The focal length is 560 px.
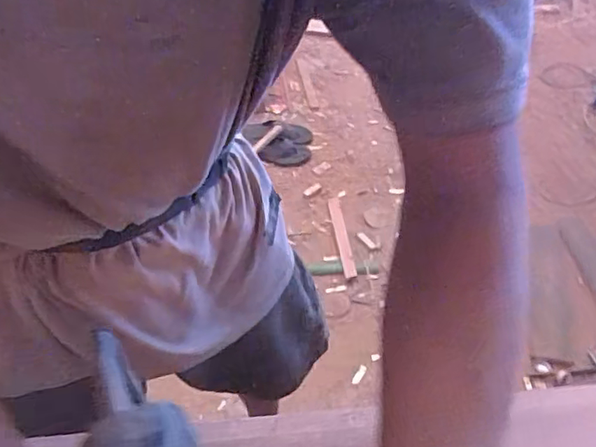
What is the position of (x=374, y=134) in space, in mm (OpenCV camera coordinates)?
(290, -333, 2094)

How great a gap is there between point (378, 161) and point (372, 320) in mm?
694

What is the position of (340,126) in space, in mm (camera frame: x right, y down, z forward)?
(165, -375, 2166)

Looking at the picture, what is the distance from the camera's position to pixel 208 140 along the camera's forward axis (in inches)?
14.38

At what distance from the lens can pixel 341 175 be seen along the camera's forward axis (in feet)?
6.667

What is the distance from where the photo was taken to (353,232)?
1.832 metres

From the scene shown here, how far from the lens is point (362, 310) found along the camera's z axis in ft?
5.226

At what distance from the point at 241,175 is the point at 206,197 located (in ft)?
0.173

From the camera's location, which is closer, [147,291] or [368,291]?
[147,291]

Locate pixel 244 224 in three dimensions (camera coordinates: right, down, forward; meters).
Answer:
(-0.052, 0.002, 0.556)

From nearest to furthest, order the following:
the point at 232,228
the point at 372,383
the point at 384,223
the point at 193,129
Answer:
the point at 193,129 → the point at 232,228 → the point at 372,383 → the point at 384,223

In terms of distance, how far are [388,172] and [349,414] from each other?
1.676 metres

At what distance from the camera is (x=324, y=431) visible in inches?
15.24

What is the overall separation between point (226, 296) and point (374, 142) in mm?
1589

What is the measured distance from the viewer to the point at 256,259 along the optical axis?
60.2 cm

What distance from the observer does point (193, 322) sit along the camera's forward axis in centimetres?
57.3

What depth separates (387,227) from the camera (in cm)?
180.2

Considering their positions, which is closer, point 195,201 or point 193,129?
point 193,129

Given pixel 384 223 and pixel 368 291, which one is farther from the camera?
pixel 384 223

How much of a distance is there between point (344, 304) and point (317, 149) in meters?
0.761

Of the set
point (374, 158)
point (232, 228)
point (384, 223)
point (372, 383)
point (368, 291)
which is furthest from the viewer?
point (374, 158)

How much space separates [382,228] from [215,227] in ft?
4.364

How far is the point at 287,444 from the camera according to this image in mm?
380
